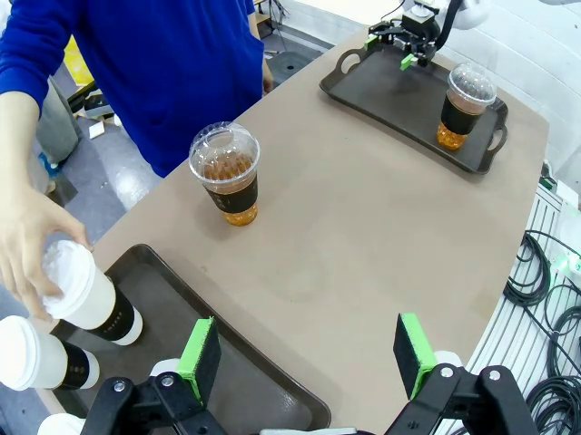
Input: From this vantage point, how far off is the spot at pixel (x=276, y=143) in mm? No need to be exact. Number only.
Output: 606
Input: From this vantage point, how far off is the spot at pixel (x=348, y=144) in mm? No need to be exact. Number only.
Output: 602
Input: From this vantage point, how far off is the spot at pixel (x=275, y=113) in mm? No need to be exact. Number only.
Output: 645
Input: From this vantage point, how far off is the spot at pixel (x=479, y=406) in mm? No need to be exact. Number only.
Output: 84
Input: From this vantage point, how far off is the spot at pixel (x=360, y=294) in mm? No need to be exact. Number only.
Output: 467
Input: From this vantage point, how far off is the spot at pixel (x=114, y=296) in mm? No need to be exact. Number only.
Output: 342
Input: Estimate the distance between the camera and the spot at pixel (x=335, y=140). Measure in mm. No need to be exact. Number only.
Output: 606
